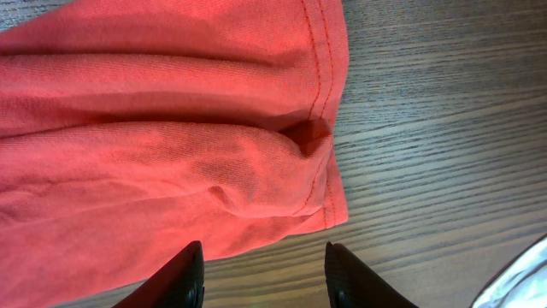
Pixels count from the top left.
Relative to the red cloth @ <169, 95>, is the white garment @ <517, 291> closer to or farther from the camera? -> Farther
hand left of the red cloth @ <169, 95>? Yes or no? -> No
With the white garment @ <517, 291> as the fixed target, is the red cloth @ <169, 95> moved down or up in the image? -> Down
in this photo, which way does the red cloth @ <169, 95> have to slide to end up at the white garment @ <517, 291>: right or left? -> Right
